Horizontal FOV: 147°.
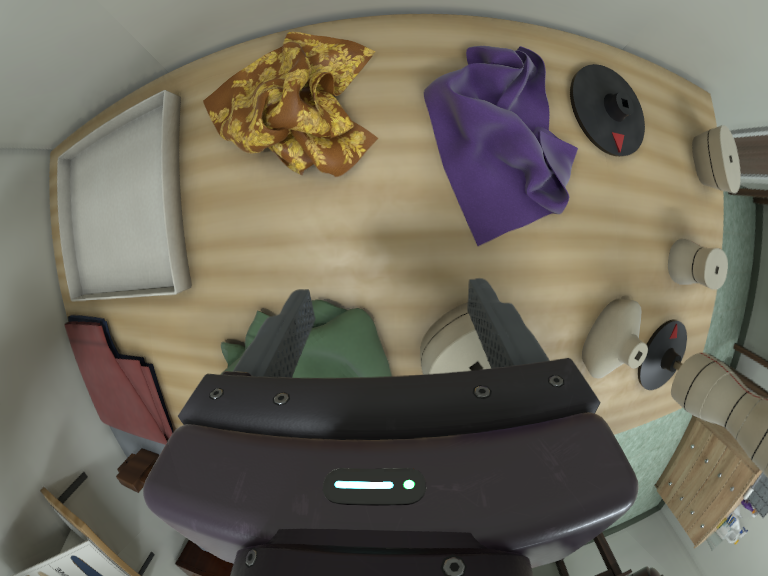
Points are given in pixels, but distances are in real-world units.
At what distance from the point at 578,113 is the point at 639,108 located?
13.5cm

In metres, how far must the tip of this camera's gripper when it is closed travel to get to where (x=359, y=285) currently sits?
0.21

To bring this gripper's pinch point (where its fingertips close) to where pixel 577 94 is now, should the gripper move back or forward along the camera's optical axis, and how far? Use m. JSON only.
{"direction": "forward", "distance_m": 0.121}

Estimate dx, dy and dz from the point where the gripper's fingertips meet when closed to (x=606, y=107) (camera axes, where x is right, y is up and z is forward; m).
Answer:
(0.303, 0.255, 0.114)

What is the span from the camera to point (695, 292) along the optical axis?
1.144ft

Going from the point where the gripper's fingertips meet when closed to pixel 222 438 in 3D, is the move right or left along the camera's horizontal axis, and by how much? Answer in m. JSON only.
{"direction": "left", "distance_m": 0.041}

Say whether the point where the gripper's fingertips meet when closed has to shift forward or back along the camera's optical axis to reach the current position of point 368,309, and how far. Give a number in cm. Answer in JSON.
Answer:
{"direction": "forward", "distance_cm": 21.8}

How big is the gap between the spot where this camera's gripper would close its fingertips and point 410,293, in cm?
21.2

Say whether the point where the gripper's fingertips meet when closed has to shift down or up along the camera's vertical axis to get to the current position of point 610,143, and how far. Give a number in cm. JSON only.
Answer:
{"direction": "up", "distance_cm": 20.7}

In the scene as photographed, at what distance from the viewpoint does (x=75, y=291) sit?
37.9cm

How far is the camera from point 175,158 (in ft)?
1.08

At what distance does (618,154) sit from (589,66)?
13.6cm

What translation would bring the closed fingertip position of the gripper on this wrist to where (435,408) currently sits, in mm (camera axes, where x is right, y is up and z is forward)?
(9, -21, -99)

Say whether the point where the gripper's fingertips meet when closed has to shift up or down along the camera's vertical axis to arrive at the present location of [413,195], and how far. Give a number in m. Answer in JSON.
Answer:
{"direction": "up", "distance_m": 0.117}

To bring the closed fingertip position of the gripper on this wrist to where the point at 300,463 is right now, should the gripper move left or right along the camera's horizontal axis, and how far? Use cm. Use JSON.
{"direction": "left", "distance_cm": 2.0}

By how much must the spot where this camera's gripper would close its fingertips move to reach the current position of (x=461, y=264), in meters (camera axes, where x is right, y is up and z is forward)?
(0.093, 0.036, 0.198)

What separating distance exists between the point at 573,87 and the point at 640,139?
0.14m

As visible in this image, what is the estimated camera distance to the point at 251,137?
0.28 m

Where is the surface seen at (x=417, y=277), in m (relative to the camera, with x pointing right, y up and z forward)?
(0.041, 0.013, 0.368)

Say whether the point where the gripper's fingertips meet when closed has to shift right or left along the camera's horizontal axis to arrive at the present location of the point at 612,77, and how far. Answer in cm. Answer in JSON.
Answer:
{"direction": "right", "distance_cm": 33.2}
